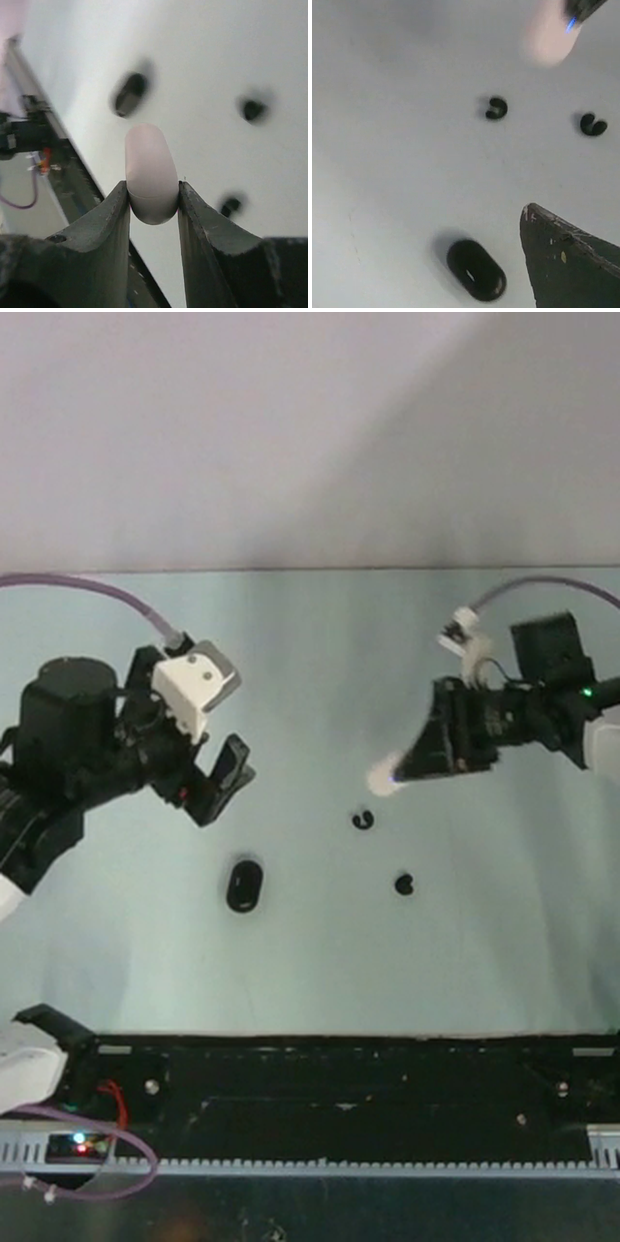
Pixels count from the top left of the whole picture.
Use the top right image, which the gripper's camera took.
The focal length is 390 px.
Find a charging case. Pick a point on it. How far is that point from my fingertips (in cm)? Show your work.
Where the fingertips would meet: pixel (409, 213), depth ≈ 14.9 cm
Charging case: pixel (476, 269), depth ≈ 37.1 cm
Ahead = object depth - fingertip depth = 37.1 - 14.9 = 22.2 cm
Right of the fingertips ≈ 6.1 cm
Down from the fingertips ≈ 8.1 cm
Total distance = √(ahead² + right² + down²) = √(22.2² + 6.1² + 8.1²) = 24.4 cm
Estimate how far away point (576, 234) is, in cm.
11.0
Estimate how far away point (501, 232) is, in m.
0.40
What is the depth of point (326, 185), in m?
0.44
